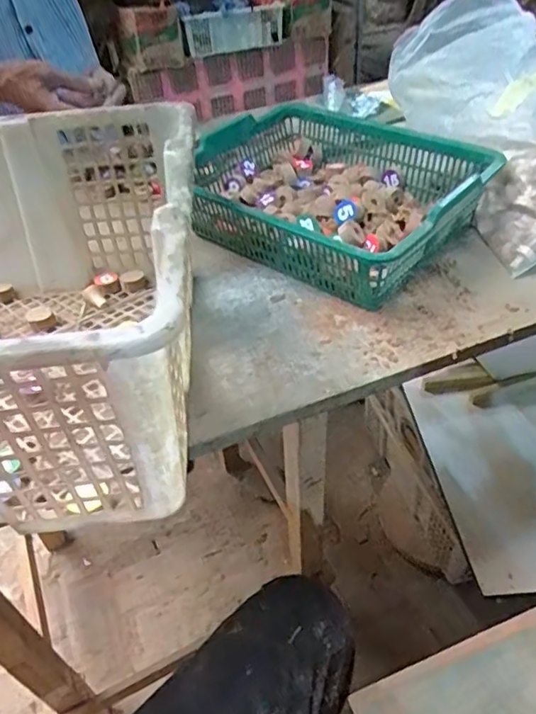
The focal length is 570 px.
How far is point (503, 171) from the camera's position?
1.842ft

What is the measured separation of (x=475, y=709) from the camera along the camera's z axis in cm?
48.7

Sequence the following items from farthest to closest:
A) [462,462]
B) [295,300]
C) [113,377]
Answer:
[462,462]
[295,300]
[113,377]

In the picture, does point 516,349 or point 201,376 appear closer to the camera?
point 201,376

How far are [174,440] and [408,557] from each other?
0.956 meters

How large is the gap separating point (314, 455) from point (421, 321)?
0.835 feet

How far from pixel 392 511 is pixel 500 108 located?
0.858 m

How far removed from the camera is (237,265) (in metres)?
0.597

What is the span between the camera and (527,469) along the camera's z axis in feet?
3.091

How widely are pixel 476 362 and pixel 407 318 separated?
614mm

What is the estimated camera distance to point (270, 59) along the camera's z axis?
2.506 m

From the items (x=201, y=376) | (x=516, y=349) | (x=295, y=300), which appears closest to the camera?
(x=201, y=376)

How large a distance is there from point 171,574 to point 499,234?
3.063 ft

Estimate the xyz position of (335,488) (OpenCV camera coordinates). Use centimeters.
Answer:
(15.5, 30.0, 129.9)

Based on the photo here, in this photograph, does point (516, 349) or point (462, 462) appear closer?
point (462, 462)

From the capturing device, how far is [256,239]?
56.9cm

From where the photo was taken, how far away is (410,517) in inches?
46.56

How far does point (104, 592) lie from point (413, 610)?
0.615 metres

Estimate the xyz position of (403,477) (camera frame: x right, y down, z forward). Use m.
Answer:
(0.294, 0.263, 1.238)

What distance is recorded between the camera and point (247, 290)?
22.14 inches

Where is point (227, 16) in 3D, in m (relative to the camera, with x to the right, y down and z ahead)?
(-0.156, -1.328, 2.218)

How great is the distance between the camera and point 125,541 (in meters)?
1.220

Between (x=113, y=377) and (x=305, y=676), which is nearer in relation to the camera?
(x=113, y=377)
